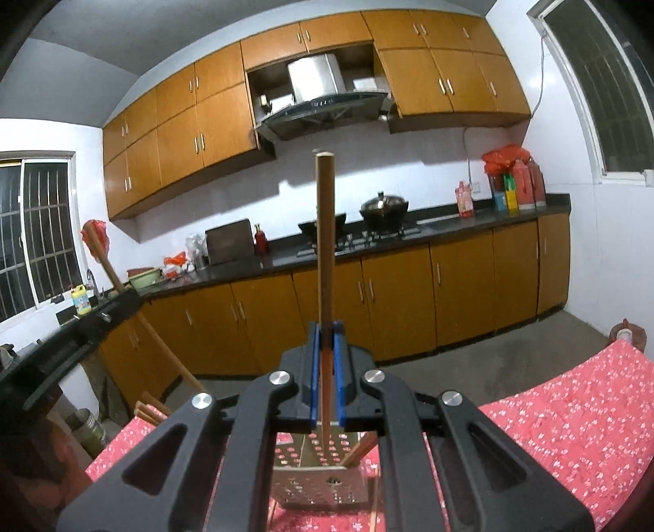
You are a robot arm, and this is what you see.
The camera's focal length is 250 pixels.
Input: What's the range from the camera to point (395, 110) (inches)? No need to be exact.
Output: 52in
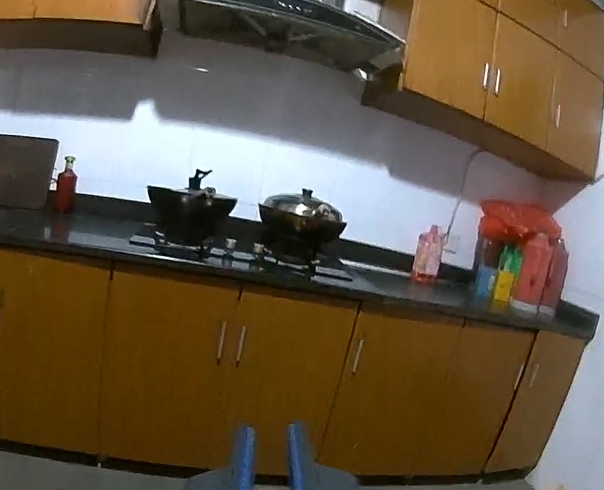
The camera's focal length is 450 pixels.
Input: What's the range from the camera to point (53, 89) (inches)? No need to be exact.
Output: 61in
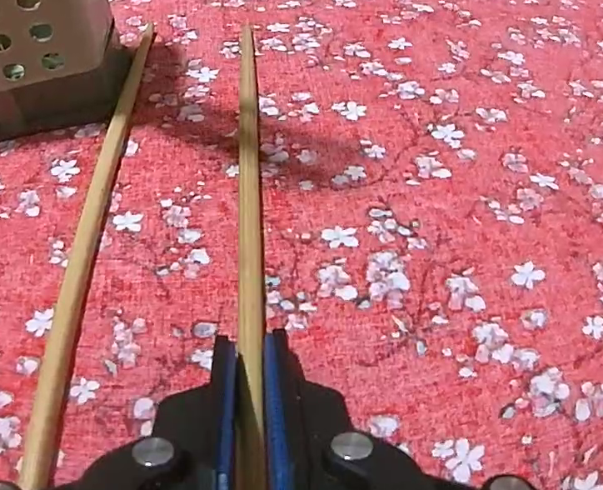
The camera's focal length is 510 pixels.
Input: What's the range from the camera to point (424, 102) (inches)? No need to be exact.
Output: 8in
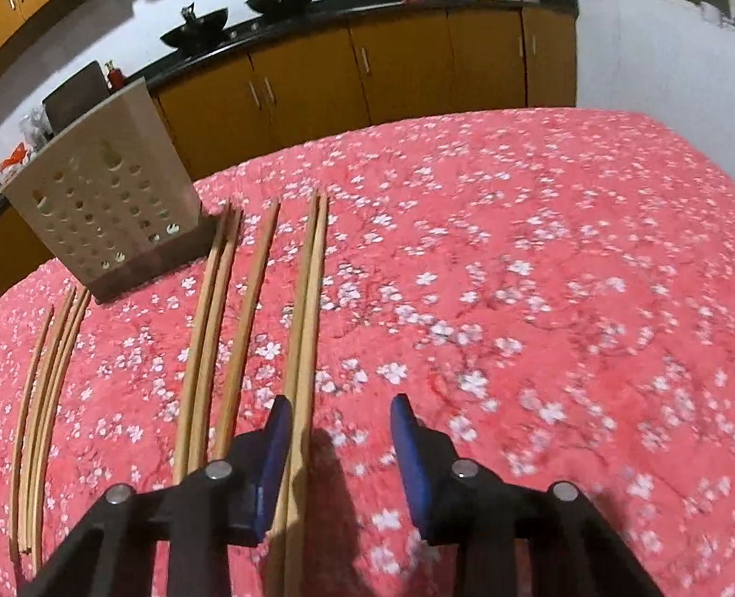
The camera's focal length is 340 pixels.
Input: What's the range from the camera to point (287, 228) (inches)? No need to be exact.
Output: 10in
